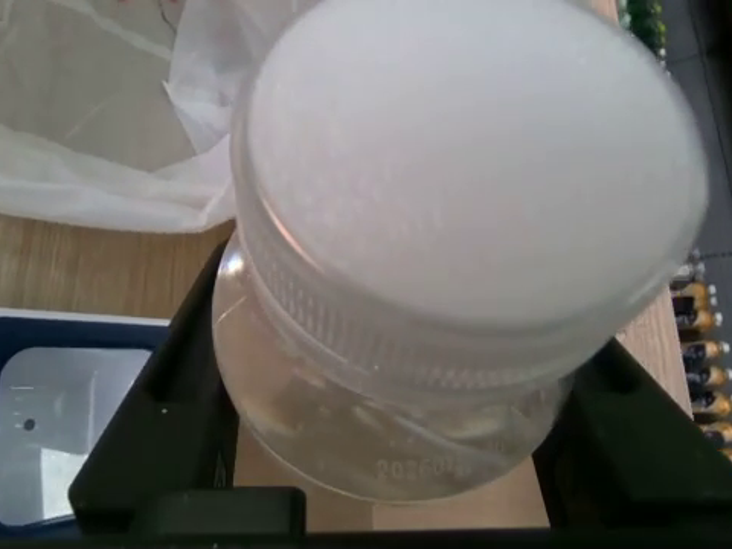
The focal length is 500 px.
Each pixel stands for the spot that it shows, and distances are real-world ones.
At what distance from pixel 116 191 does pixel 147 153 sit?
3.23 inches

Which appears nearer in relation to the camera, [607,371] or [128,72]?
[607,371]

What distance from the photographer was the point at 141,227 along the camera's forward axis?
24.0 centimetres

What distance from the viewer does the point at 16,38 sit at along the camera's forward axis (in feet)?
0.772

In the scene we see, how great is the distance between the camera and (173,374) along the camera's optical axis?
0.271 ft

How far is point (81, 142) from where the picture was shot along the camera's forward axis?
0.260 m

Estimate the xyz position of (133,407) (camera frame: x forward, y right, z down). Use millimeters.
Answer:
(75, -37, 21)

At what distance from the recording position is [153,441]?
7.1 centimetres

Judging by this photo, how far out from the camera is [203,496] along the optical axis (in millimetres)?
63

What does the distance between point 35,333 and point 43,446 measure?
42 mm

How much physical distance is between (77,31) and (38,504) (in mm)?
247

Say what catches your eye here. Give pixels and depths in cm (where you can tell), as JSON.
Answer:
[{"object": "jar", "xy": [464, 229]}, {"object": "scanner", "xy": [20, 427], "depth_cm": 17.1}, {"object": "bag", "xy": [38, 105], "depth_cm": 24.2}]

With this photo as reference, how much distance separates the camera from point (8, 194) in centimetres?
19.4

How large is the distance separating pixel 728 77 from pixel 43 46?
2266mm

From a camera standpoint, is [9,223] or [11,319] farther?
[9,223]

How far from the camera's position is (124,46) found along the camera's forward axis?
29.7 centimetres

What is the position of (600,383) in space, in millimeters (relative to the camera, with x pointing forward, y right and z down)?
(87, 39, 18)

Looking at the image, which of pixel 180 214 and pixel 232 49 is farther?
pixel 232 49
